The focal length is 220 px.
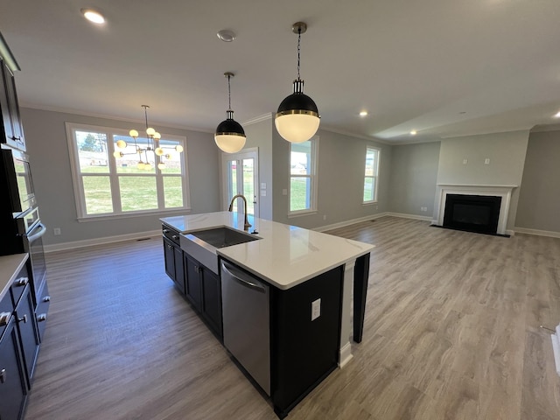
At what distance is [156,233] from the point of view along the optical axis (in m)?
5.39

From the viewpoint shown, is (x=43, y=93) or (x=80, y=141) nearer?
(x=43, y=93)

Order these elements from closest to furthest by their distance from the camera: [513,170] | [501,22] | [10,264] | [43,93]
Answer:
1. [10,264]
2. [501,22]
3. [43,93]
4. [513,170]

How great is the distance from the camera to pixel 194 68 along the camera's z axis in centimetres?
253

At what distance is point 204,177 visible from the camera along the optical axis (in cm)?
596

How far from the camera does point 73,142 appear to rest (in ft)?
14.0

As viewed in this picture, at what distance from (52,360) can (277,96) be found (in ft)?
12.4

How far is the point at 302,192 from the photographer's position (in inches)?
213

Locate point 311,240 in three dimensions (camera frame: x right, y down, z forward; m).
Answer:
(0.28, 0.27, 2.03)

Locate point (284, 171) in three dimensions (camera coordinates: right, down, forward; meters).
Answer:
(0.10, -0.81, 4.75)

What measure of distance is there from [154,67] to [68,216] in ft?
12.0

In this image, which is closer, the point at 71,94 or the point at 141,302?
the point at 141,302

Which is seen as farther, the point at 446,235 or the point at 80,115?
the point at 446,235

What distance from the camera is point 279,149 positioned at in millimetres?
4586

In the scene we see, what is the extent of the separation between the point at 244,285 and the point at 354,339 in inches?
49.0

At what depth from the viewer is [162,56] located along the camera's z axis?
227 centimetres

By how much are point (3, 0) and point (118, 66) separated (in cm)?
98

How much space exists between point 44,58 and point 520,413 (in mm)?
4937

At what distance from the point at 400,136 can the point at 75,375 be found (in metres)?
7.93

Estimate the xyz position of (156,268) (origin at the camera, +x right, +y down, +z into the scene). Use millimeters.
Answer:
(-1924, 904, 3488)

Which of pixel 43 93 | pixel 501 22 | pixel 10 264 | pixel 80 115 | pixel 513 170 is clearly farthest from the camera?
pixel 513 170

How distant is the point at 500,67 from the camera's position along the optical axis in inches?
97.3

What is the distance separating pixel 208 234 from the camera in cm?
253
